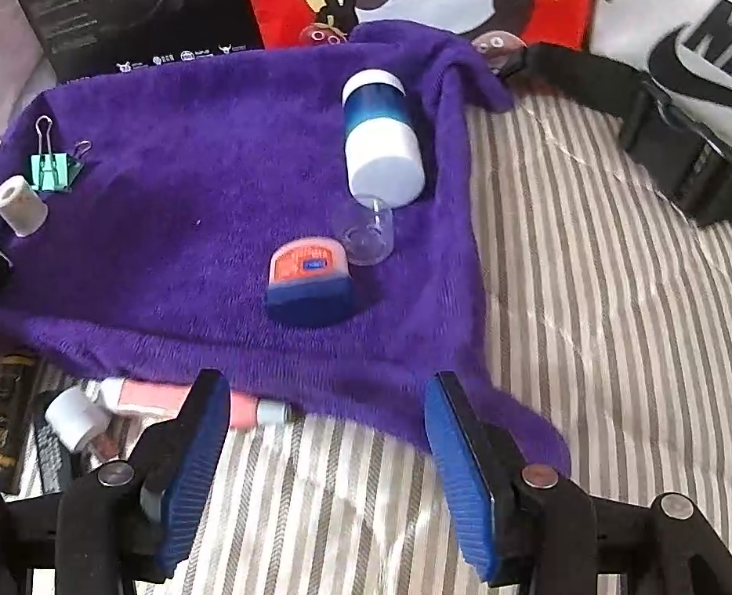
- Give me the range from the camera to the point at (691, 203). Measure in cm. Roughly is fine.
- Roughly 21 centimeters from the viewpoint.
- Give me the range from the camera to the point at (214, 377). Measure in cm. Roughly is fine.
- Roughly 11 centimeters from the viewpoint.
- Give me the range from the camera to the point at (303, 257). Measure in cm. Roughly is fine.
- Roughly 20 centimeters from the viewpoint.
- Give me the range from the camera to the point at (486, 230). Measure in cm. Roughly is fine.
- Roughly 23 centimeters from the viewpoint.
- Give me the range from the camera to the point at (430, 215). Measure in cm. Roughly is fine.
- Roughly 23 centimeters from the viewpoint.
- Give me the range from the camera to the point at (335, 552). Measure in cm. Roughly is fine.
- Roughly 16 centimeters from the viewpoint.
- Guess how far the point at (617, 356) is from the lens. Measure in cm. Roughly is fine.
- Roughly 18 centimeters.
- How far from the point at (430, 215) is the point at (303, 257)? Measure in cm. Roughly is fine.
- I'd say 7 centimeters.
